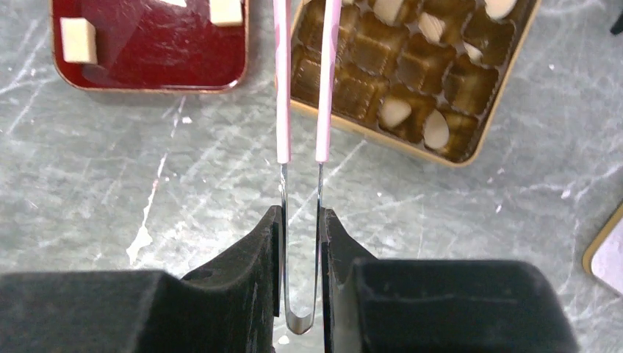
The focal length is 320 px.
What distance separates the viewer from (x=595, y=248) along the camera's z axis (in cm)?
33.8

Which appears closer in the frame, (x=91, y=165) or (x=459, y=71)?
(x=459, y=71)

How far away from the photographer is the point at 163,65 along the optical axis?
11.69 inches

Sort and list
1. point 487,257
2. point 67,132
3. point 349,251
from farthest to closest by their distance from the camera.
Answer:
point 487,257
point 67,132
point 349,251

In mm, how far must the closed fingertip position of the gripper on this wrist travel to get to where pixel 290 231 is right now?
178

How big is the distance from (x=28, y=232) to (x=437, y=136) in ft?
1.310

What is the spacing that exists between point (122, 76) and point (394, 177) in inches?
10.99

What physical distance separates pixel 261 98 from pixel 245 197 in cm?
9.8

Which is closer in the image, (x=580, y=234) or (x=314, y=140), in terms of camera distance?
(x=314, y=140)

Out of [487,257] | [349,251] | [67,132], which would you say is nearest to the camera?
[349,251]

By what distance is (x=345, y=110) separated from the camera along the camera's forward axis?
0.989ft

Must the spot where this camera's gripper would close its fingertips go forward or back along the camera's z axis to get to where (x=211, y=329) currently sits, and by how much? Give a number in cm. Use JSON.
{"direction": "back", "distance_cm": 10.1}

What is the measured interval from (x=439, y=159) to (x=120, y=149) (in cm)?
29.4

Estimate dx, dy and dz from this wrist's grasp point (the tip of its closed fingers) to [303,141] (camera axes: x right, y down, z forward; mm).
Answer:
(-8, -52, 165)

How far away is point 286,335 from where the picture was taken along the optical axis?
33.0 cm

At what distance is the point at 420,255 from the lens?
0.333m

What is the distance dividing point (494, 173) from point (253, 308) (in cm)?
33.3

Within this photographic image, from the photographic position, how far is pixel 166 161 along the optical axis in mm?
308

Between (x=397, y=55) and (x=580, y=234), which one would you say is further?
(x=580, y=234)

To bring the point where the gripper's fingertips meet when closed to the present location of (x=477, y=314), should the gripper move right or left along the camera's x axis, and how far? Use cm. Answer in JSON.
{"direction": "right", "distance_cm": 2.1}

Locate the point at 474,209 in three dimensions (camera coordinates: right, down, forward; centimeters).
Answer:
(16.4, 3.6, 33.2)

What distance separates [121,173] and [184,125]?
78mm

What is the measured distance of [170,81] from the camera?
299mm

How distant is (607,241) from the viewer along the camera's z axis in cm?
33.9

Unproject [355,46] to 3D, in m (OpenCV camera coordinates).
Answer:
(0.032, -0.106, 0.262)

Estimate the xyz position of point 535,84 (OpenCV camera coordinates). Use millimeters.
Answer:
(223, -92, 323)

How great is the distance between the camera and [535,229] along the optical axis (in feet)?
1.110
